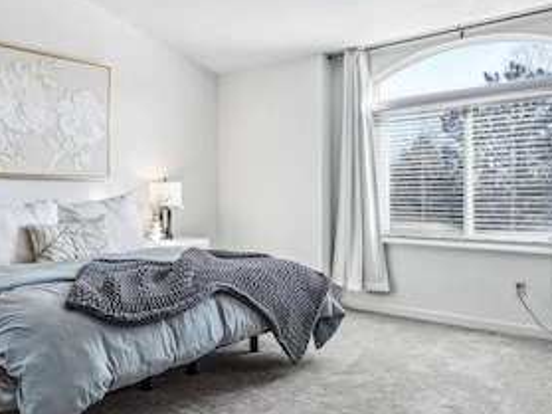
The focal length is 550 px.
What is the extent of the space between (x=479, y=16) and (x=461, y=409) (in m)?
2.96

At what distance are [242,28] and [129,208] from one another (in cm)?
186

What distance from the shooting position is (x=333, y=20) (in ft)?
15.3

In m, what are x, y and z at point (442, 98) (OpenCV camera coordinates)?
(1.28, -0.88, 4.91)

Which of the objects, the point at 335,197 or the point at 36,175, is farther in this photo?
the point at 335,197

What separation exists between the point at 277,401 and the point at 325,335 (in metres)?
0.76

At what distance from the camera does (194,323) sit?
2615mm

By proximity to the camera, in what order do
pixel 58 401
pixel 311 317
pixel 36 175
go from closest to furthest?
pixel 58 401
pixel 311 317
pixel 36 175

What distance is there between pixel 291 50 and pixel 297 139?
2.70 ft

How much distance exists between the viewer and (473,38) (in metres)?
4.76

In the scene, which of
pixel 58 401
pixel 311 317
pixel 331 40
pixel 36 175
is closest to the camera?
pixel 58 401

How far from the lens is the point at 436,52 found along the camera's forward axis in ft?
16.4

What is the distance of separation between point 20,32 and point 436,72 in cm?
343

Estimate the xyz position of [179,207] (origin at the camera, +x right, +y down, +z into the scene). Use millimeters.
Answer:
(-942, 4, 5163)

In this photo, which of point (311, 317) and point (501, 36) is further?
point (501, 36)

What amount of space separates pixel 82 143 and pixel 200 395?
100 inches

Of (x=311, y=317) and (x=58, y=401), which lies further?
(x=311, y=317)

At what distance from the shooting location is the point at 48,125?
13.7 feet

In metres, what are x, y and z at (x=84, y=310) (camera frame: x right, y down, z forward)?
(-0.80, 0.43, 2.18)

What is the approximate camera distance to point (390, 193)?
207 inches

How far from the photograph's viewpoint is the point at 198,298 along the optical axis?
2658 mm

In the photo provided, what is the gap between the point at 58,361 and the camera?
6.38 ft

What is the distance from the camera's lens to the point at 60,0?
4315 mm
